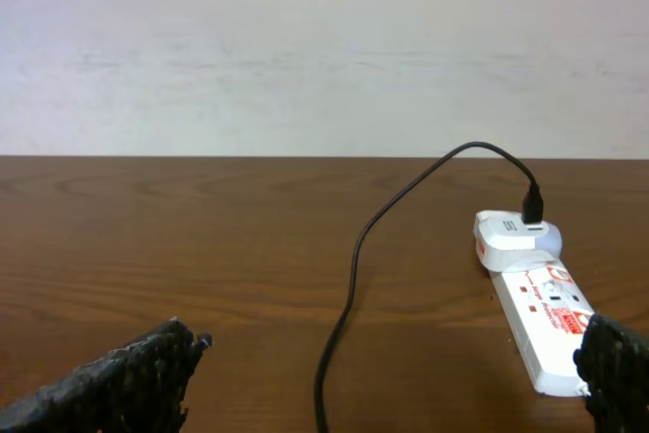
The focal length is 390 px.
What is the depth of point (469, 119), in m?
0.593
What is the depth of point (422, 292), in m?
0.357
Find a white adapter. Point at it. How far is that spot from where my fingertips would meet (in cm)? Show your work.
Where the fingertips would meet: at (376, 357), depth ≈ 9.5 cm
White adapter: at (547, 310), depth ≈ 29.8 cm
Forward = object depth - fingertip depth = 29.8 - 9.5 = 20.3 cm
Right of the fingertips ≈ 13.1 cm
Down from the fingertips ≈ 3.9 cm
Total distance = √(forward² + right² + down²) = √(20.3² + 13.1² + 3.9²) = 24.5 cm
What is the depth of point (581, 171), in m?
0.586
